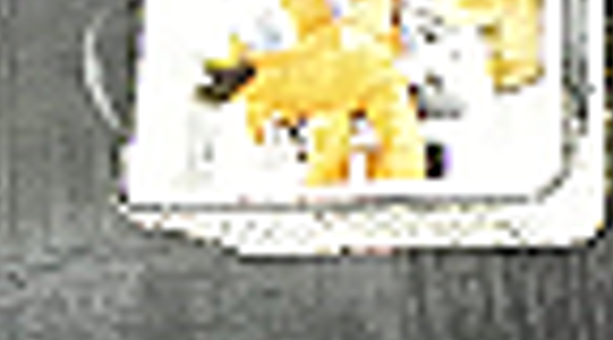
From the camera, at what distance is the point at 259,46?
72.8cm

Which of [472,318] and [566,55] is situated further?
[472,318]

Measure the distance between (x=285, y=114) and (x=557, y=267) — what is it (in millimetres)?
276

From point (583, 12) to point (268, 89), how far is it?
0.846ft

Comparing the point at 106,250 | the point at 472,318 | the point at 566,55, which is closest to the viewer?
the point at 566,55

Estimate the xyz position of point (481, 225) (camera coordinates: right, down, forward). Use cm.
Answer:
(14.3, 4.5, 59.3)

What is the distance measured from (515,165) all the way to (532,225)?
0.10 metres

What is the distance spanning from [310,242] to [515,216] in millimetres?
228

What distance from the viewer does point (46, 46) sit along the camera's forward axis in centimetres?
102.3

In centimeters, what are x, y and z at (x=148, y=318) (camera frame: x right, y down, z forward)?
(-17.0, 16.5, 84.8)

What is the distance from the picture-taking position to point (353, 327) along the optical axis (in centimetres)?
72.7

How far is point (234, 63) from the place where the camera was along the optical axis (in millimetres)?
626

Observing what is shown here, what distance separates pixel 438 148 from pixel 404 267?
0.421 ft

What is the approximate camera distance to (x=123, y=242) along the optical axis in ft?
2.92

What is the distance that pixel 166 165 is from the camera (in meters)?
0.70

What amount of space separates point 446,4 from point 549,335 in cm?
30.2

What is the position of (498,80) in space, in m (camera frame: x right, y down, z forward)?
(0.173, -0.081, 0.661)

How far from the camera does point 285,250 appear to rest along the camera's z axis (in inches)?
29.92

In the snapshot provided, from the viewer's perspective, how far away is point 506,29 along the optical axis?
0.61 m

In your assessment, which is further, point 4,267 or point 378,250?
point 4,267

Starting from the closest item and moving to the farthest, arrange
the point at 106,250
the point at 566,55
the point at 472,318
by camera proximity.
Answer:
the point at 566,55 → the point at 472,318 → the point at 106,250

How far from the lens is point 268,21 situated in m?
0.73

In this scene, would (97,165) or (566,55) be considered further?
(97,165)
